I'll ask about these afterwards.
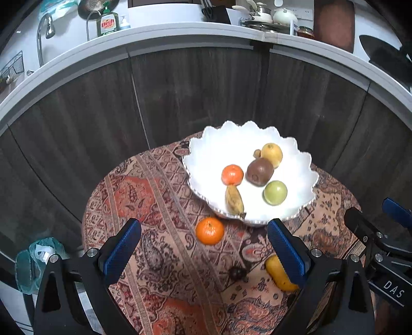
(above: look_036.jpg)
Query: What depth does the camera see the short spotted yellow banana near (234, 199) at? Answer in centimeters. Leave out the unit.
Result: 25.4
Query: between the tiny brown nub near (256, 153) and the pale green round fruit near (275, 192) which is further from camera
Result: tiny brown nub
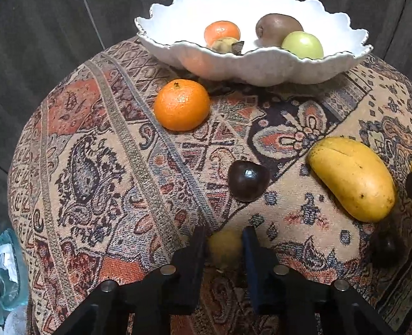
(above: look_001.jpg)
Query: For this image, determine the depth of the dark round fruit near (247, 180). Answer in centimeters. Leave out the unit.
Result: 12.2
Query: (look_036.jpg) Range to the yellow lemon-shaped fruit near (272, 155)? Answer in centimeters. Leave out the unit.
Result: 32.9
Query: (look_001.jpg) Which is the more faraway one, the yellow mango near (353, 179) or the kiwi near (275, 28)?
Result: kiwi
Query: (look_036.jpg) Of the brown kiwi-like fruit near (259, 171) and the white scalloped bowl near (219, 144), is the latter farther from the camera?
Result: Yes
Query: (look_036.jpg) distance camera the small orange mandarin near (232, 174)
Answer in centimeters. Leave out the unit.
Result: 31.6
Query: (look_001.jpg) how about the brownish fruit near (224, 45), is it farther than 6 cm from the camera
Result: Yes
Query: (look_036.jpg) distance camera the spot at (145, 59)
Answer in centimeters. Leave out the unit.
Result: 29.5
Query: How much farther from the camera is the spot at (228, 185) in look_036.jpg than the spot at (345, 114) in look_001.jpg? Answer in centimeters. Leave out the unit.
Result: 16.0
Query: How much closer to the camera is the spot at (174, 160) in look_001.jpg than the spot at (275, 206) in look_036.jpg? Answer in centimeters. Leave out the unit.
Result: 13.5
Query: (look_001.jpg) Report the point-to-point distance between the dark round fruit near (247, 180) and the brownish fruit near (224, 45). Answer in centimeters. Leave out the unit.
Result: 10.8
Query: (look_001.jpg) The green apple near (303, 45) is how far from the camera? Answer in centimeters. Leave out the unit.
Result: 16.3
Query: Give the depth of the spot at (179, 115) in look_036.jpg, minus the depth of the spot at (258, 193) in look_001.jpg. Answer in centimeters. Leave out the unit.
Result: 33.5
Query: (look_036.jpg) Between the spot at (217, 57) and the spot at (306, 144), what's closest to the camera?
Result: spot at (217, 57)
